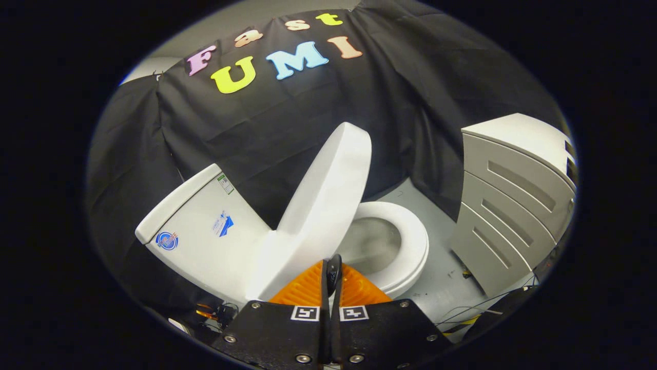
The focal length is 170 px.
The z-distance from the camera to the white tank at x=205, y=226 is 287 millimetres.
The spot at x=325, y=71 appears at a camera distance of 809 millimetres.
The direct distance between the white tank at x=205, y=226 and the spot at x=246, y=199 works out to 776 millimetres.
The camera sees the spot at x=223, y=238 at a depth of 326 millimetres.
Looking at the spot at x=408, y=188 and the spot at x=475, y=183, the one further back is the spot at x=408, y=188.
